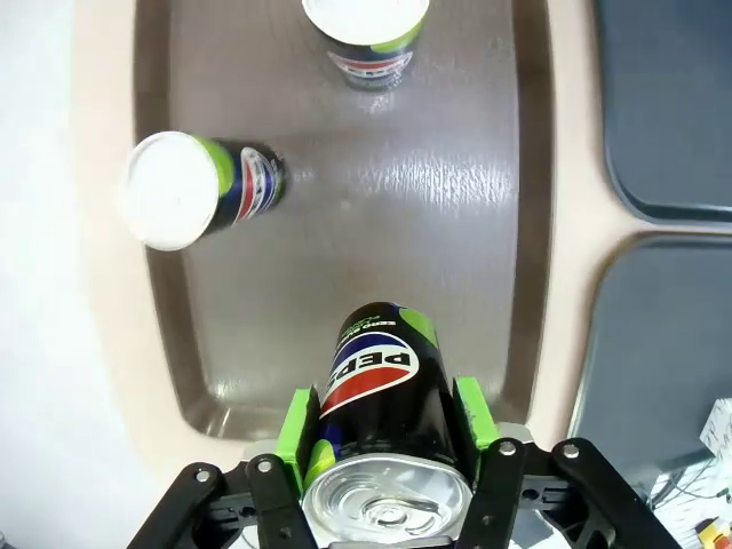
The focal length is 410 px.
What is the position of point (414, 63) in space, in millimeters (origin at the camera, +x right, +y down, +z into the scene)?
(33, -146, 252)

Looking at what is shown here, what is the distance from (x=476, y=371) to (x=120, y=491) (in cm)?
44.2

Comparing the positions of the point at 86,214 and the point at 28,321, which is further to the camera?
the point at 28,321

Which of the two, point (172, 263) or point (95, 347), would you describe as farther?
point (95, 347)

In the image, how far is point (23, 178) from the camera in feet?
0.947

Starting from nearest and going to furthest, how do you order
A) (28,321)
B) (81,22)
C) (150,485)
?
(81,22) → (28,321) → (150,485)

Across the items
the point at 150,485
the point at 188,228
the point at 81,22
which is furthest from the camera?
the point at 150,485

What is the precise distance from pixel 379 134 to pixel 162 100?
163mm

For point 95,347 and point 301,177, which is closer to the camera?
point 301,177

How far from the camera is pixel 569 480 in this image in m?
0.091

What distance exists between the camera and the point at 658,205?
27.0 cm

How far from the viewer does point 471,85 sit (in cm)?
25.4

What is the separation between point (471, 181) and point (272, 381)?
220 millimetres

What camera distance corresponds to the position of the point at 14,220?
11.87 inches

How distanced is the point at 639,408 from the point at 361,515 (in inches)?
13.74

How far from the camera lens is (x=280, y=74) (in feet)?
0.847

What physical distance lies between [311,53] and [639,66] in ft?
0.814

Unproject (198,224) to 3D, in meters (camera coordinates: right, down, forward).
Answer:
(-0.074, -0.024, 0.172)

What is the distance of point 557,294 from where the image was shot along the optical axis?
0.978ft

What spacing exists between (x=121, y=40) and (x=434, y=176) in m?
0.272

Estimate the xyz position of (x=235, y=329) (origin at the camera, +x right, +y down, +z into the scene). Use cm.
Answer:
(-10.4, 4.0, 31.8)

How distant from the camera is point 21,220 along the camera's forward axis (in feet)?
0.988

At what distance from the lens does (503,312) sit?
30.2cm
